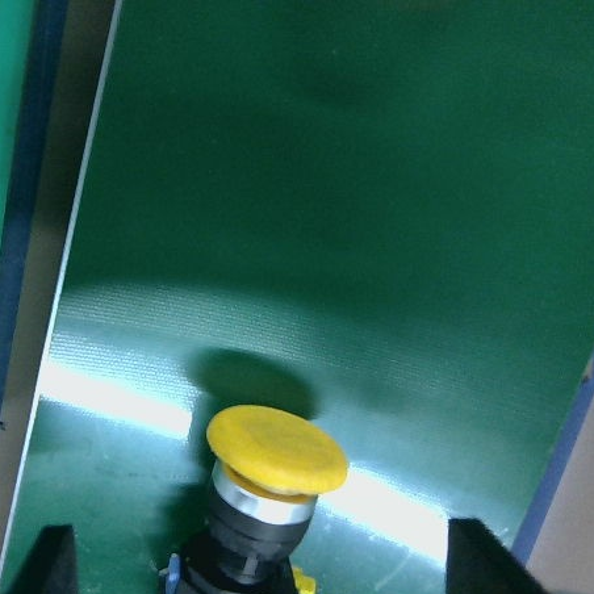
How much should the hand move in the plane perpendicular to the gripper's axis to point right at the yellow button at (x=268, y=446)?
0.003 metres to the right, then 0.024 metres up
